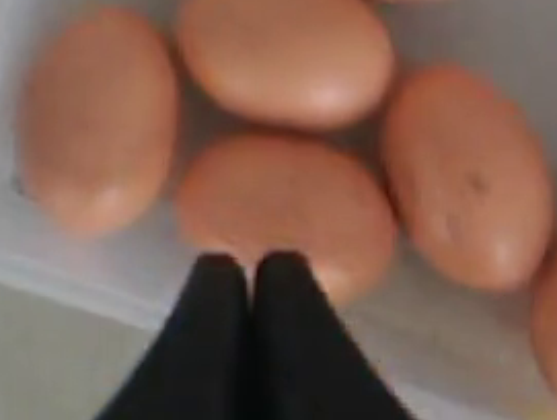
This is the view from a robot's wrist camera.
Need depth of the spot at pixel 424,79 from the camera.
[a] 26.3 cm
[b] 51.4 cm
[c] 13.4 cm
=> a
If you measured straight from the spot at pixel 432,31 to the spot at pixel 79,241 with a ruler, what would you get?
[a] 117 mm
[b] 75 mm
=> a
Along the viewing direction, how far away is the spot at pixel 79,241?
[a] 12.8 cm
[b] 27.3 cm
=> b
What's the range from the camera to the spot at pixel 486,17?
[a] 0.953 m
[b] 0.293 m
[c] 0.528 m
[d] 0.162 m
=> b
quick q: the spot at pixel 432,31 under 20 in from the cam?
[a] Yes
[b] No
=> a
